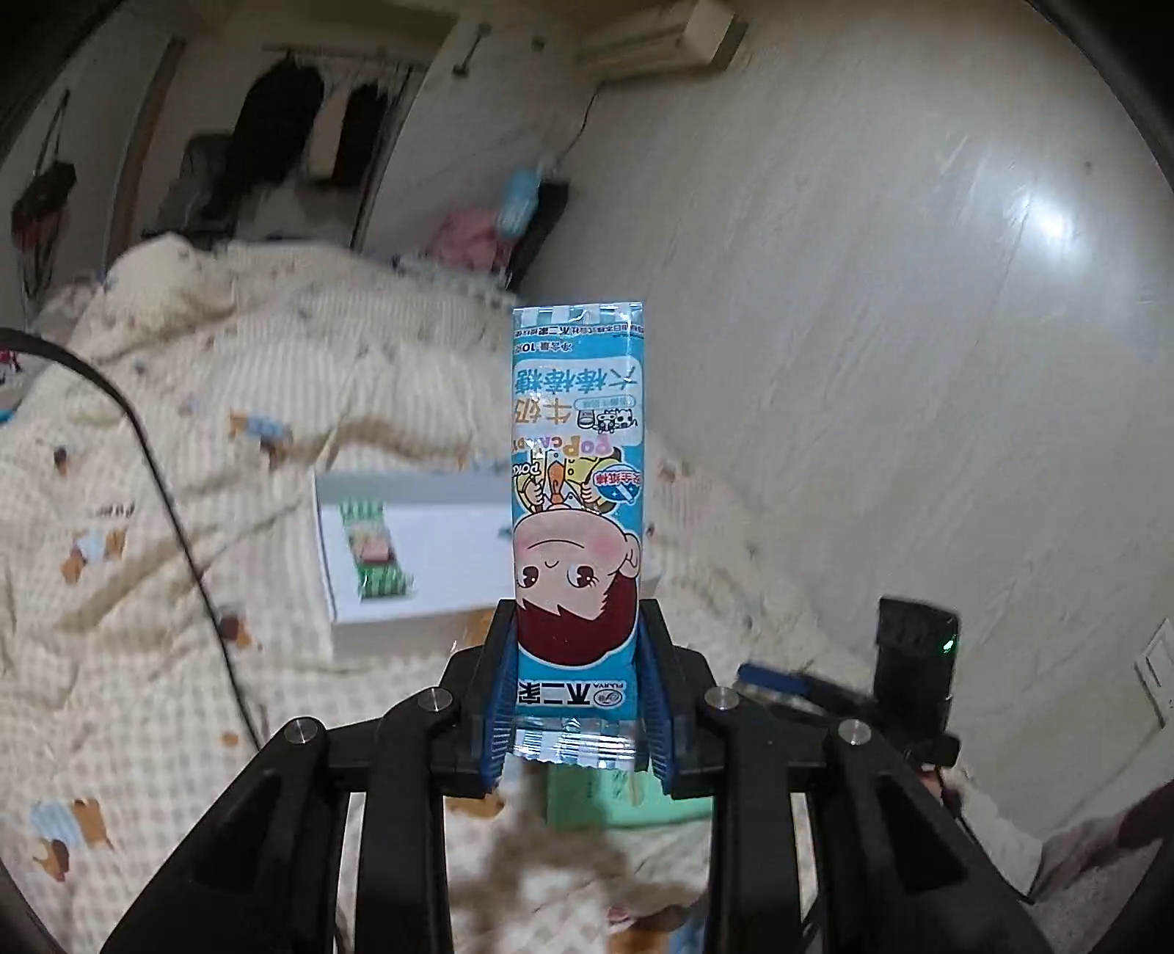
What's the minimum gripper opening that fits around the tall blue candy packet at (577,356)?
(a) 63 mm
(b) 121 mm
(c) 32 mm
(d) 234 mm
(c) 32 mm
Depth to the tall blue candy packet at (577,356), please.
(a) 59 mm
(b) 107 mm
(b) 107 mm
